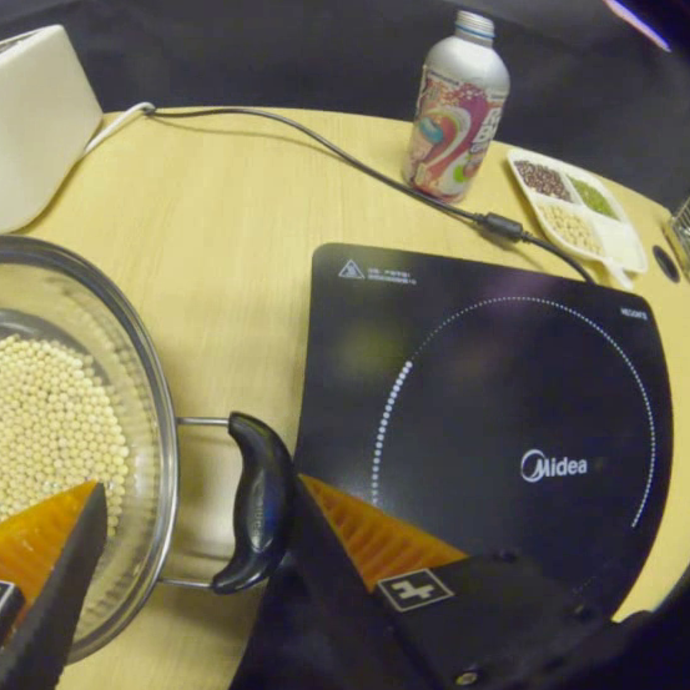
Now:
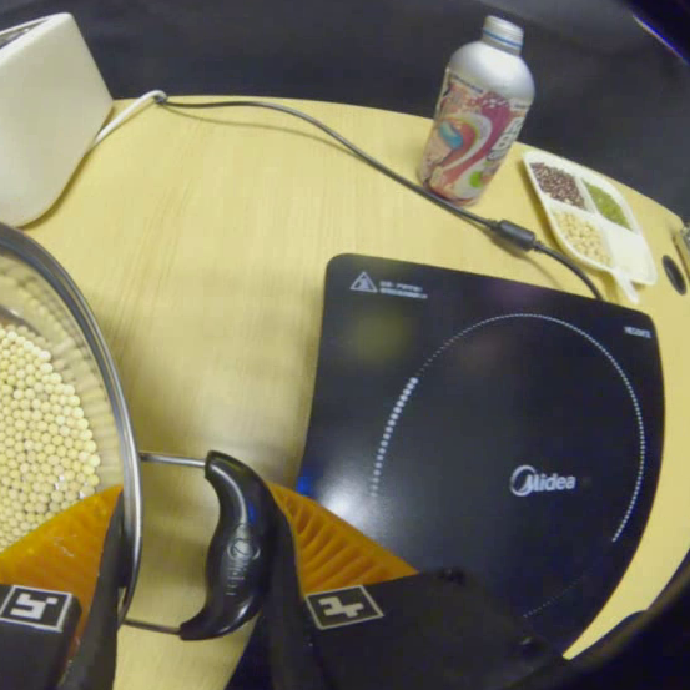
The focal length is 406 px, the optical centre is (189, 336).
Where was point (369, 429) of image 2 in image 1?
[366, 415]
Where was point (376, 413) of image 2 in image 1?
[372, 398]
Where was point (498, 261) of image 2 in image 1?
[486, 251]
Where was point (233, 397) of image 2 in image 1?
[225, 389]
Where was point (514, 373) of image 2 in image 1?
[511, 355]
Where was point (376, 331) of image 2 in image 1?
[366, 317]
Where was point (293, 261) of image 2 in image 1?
[281, 261]
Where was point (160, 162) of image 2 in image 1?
[148, 170]
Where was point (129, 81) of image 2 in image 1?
[118, 93]
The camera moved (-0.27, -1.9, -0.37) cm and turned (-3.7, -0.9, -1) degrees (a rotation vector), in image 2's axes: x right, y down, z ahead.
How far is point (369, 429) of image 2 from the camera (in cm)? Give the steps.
Match in image 1: (366, 415)
Lens distortion: too large to triangulate
Estimated depth ≈ 17.6 cm
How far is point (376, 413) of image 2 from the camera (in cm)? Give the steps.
Match in image 1: (372, 398)
Lens distortion: too large to triangulate
Estimated depth ≈ 17.8 cm
